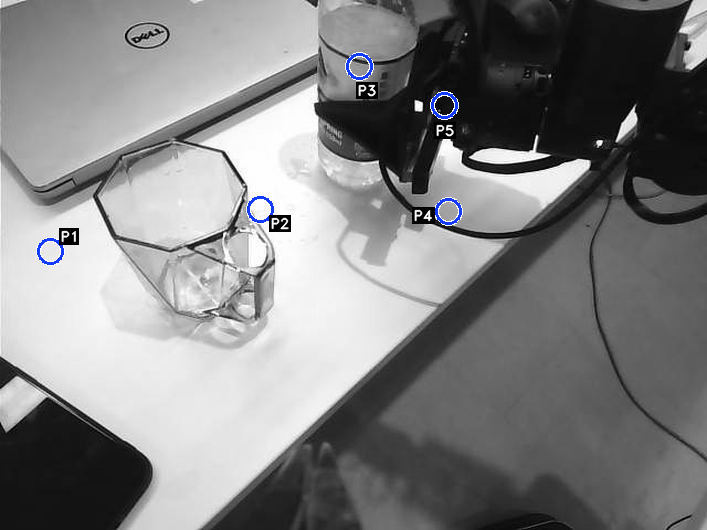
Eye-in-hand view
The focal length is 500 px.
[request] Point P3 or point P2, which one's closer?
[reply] Point P3
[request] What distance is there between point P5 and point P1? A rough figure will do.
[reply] 30 centimeters
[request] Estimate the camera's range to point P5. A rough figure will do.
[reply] 33 centimeters
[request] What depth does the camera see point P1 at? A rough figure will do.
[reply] 37 centimeters
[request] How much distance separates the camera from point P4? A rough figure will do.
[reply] 43 centimeters
